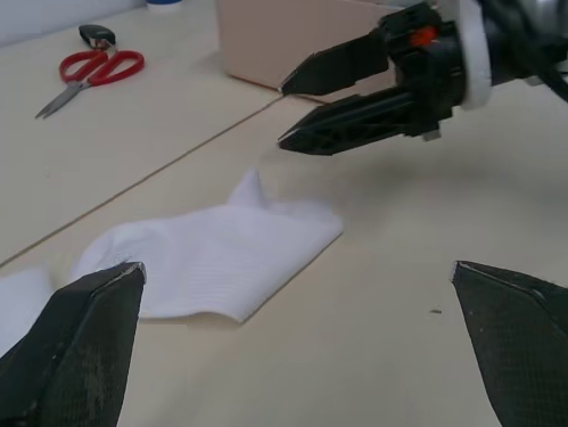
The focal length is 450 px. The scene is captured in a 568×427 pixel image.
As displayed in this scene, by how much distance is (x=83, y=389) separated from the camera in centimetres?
6.4

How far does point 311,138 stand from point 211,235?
0.301 ft

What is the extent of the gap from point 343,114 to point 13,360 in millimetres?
206

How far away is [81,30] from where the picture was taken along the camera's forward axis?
57.1 centimetres

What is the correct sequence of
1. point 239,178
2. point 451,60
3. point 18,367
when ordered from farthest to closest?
point 239,178
point 451,60
point 18,367

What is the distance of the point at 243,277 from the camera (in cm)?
25.8

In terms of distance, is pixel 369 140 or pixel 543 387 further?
pixel 369 140

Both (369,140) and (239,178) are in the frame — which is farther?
(239,178)

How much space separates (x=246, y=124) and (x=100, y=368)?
1.175 ft

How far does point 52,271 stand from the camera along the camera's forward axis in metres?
0.271

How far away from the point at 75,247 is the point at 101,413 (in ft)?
0.796

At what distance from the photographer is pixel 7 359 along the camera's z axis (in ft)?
0.194

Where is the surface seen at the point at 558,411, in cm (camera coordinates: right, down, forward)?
(4.1, 3.0, 6.9)

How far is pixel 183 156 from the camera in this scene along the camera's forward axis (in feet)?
1.230

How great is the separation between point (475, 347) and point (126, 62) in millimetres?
530

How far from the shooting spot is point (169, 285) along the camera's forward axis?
0.254 meters

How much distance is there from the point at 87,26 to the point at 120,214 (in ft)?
1.233

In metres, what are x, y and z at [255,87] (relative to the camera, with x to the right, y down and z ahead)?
(-0.031, -0.132, 0.479)

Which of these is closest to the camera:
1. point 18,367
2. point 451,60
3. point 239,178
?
point 18,367

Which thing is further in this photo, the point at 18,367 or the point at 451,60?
the point at 451,60

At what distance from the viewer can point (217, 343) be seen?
225 millimetres

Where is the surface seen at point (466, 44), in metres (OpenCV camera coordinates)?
(0.089, -0.083, 0.230)

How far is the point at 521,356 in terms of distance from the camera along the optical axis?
7.8cm
